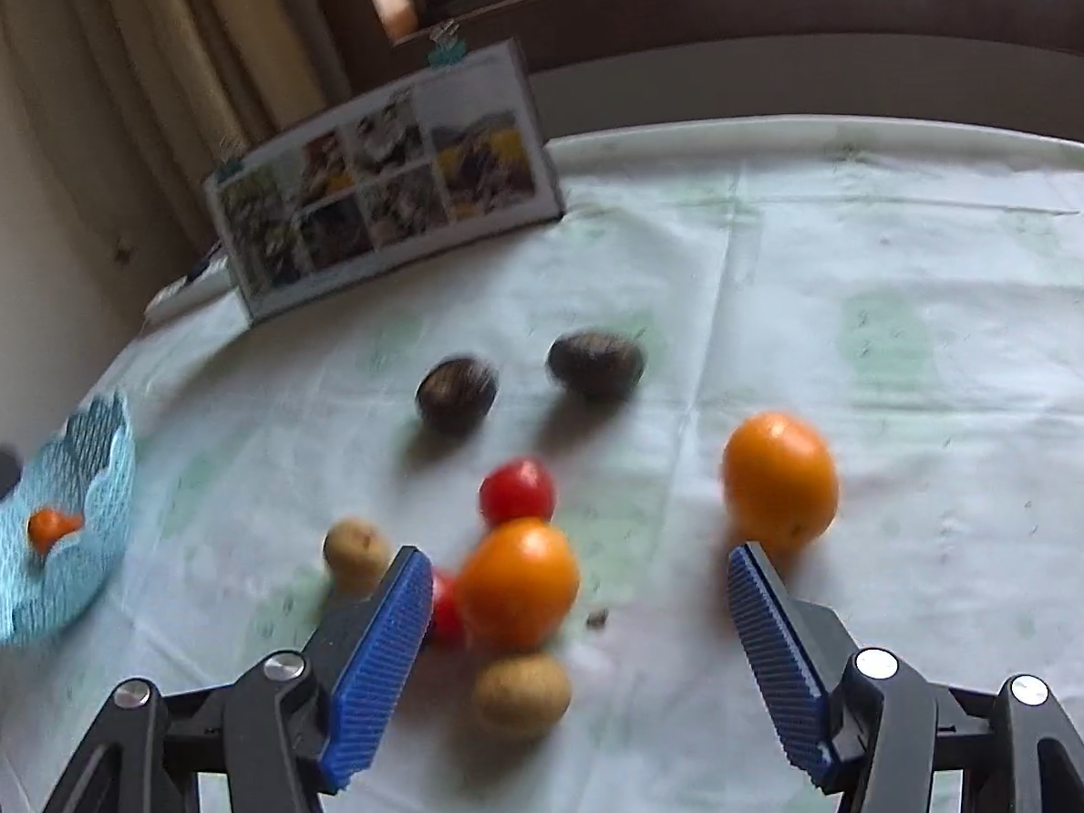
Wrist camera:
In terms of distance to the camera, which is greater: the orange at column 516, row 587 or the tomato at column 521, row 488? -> The tomato
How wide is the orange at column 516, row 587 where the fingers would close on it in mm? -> 33 millimetres
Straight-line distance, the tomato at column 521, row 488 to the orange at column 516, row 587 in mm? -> 46 millimetres
